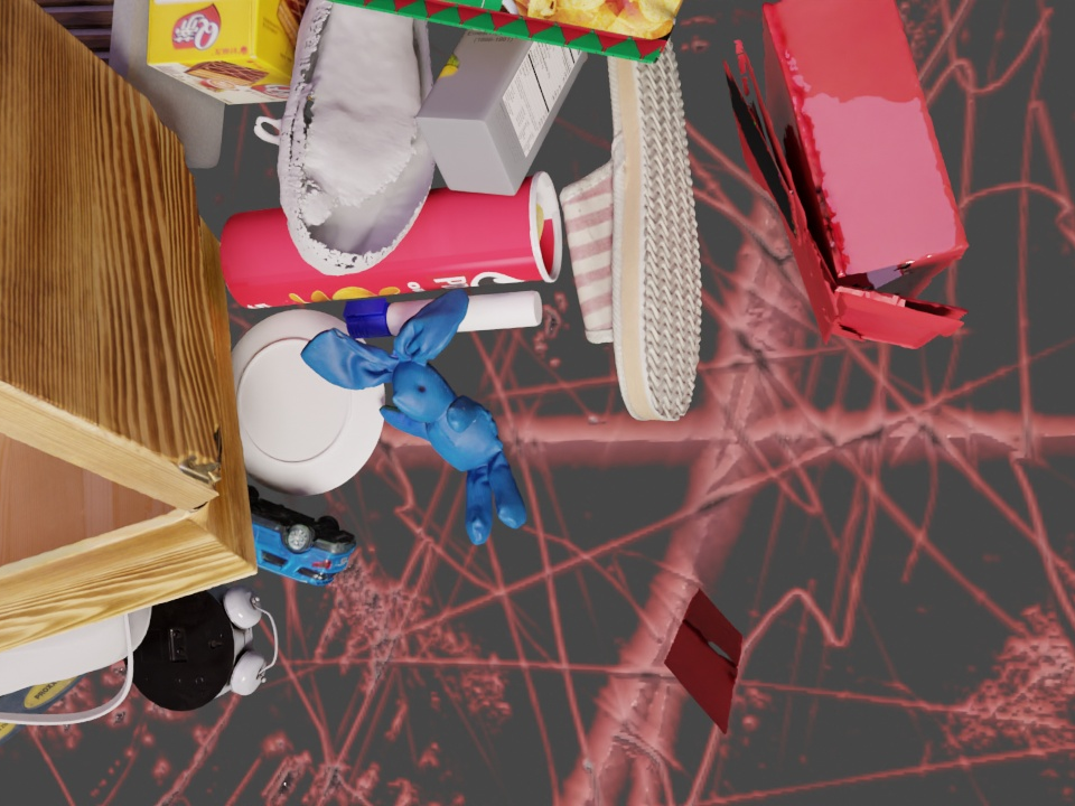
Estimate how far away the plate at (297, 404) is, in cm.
73.9
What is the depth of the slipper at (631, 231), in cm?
61.6
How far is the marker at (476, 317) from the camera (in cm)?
69.4
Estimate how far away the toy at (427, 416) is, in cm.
66.7
